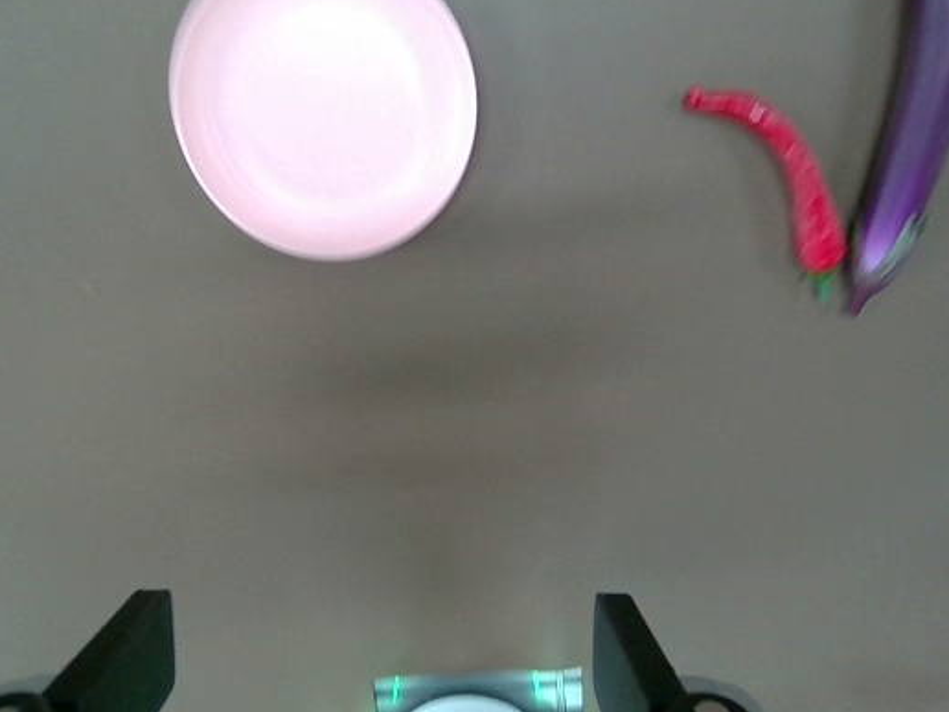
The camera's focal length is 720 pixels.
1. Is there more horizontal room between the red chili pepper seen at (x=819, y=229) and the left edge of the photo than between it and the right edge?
Yes.
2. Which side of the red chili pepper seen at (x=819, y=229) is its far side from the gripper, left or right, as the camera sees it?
Right.
